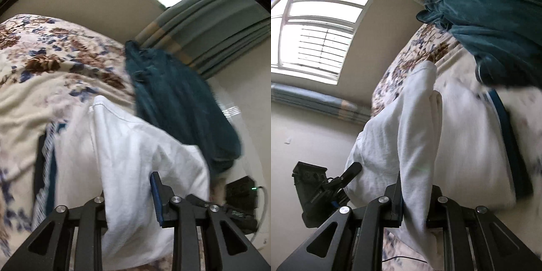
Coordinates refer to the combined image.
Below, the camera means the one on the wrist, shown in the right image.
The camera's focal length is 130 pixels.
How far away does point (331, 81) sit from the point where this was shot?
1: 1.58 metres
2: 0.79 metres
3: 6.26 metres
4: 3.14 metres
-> 1
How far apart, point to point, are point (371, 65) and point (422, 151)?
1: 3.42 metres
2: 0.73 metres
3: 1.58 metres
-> 3
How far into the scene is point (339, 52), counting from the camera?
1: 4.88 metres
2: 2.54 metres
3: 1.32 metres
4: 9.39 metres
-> 3
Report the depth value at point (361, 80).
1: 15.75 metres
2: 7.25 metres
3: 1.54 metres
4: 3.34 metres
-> 3
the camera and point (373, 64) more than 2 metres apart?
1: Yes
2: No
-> 2
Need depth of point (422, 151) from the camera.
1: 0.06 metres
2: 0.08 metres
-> 2
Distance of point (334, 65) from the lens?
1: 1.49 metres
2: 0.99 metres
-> 1
